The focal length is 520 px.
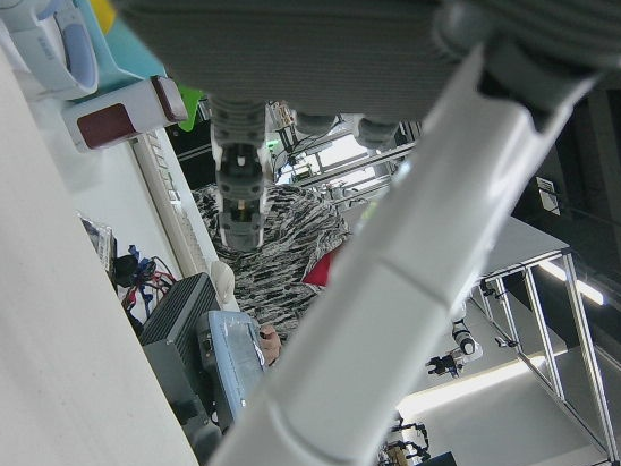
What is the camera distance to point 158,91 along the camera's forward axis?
0.67 m

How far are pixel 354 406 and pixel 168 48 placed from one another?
6.6 centimetres

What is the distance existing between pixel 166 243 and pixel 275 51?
0.83 m

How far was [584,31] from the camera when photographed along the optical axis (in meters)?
0.06

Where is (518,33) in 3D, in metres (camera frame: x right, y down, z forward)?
(0.027, -0.025, 0.066)

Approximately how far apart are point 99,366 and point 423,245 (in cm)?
38.3

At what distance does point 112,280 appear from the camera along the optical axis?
63.3 cm

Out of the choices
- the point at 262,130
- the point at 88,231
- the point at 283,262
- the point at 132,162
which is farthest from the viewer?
the point at 283,262

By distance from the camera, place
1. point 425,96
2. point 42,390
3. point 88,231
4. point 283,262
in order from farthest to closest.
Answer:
point 283,262
point 88,231
point 42,390
point 425,96

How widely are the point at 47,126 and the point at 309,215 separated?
2.969 feet

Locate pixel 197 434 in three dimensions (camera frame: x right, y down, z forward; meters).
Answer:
(-0.134, 0.240, 0.624)

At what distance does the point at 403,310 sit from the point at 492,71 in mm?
36

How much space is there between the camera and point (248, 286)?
1.44 m

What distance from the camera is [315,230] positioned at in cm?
147.1

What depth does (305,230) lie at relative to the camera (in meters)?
1.46

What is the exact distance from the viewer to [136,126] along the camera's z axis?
0.68 metres

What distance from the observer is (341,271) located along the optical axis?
0.256ft

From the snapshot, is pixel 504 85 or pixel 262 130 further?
pixel 262 130

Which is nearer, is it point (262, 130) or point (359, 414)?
point (359, 414)

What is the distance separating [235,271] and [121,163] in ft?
2.18

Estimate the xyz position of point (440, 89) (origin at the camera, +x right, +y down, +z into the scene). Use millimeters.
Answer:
(23, -25, 93)

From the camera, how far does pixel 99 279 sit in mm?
446

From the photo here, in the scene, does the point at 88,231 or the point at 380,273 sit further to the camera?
the point at 88,231
